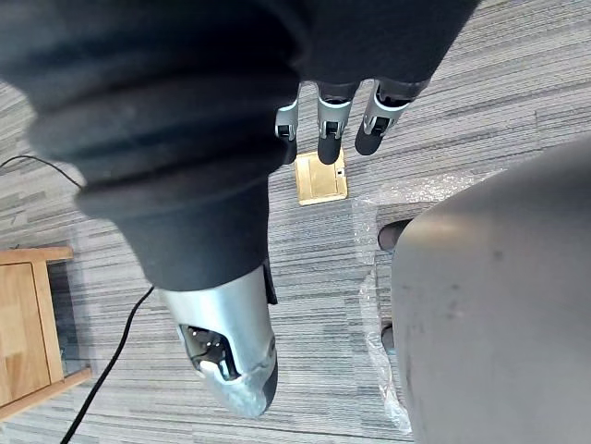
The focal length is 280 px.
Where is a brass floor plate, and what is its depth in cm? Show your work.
Position in the image: (321, 177)
Edges: (295, 180), (346, 174)
Size in pixels = sqrt((346 - 295)**2 + (180 - 174)**2) = 51 px
Physical size ~ 11.1 cm
Depth = focal length * physical size / size in pixels = 280 * 11.1 / 51 = 60.9 cm
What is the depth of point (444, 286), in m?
0.114
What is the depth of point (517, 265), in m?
0.086
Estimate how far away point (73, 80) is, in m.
0.045
